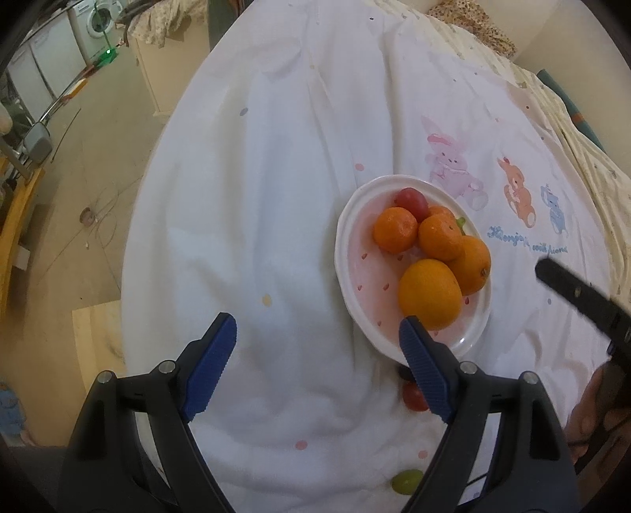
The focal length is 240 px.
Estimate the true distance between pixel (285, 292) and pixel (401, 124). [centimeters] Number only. 27.3
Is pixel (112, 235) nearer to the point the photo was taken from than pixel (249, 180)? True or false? False
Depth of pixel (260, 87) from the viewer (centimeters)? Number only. 21.7
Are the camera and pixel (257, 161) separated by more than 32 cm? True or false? False
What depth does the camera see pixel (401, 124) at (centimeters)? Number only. 28.9
